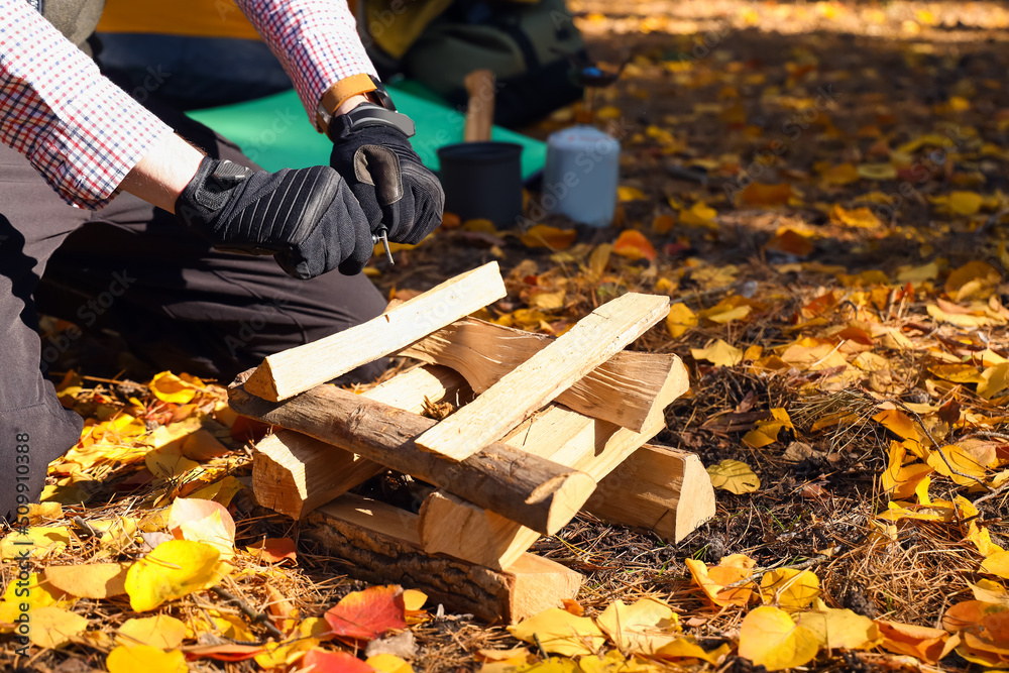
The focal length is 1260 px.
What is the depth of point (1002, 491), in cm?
106.8
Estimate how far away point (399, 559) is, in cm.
97.8
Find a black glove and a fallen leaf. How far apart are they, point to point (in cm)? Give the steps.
Black glove: at (278, 217), depth ≈ 99.2 cm
Fallen leaf: at (560, 633), depth ≈ 92.3 cm
Difference in the image plane ≈ 38.0 cm
Depth difference = 99.2 − 92.3 = 6.9 cm
Straight-line distance = √(difference in the image plane² + depth difference²) = √(38.0² + 6.9²) = 38.6 cm
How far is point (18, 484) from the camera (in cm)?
105.6
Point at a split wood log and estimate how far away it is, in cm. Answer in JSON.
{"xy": [398, 452], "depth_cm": 94.0}
